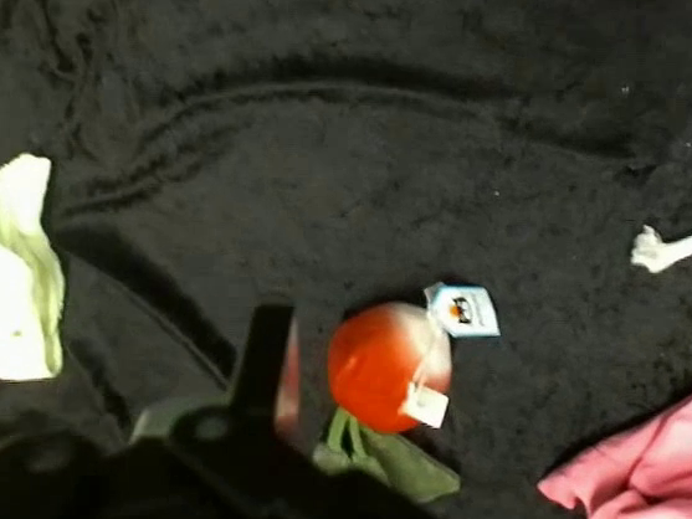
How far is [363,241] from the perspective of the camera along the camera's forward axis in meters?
0.584

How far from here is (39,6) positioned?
53.3 cm

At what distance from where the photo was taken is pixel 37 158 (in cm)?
56.9

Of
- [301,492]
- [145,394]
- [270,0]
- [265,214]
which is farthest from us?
[145,394]

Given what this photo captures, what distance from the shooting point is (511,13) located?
0.519 metres

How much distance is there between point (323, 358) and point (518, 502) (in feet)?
0.584

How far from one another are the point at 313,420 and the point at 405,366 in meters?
0.121

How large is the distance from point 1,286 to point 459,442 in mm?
319

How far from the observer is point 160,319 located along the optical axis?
61.7cm

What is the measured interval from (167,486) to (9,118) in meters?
0.502

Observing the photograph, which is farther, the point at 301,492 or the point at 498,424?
the point at 498,424

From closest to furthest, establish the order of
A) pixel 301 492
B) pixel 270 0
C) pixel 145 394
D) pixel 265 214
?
pixel 301 492 < pixel 270 0 < pixel 265 214 < pixel 145 394

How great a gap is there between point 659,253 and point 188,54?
314mm

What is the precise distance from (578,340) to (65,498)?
0.531 m

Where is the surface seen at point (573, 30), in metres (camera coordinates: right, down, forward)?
(0.132, -0.133, 0.520)

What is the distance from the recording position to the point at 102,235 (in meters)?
0.596

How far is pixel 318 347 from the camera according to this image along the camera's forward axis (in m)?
0.619

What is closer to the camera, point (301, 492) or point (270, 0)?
point (301, 492)

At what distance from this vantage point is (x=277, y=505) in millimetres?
95

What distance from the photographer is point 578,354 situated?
1.982 ft

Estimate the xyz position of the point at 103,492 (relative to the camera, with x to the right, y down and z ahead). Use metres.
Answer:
(-0.029, 0.028, 0.111)

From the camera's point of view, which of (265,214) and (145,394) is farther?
(145,394)

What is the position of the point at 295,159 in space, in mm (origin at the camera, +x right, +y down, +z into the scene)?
(-31, -62, 564)
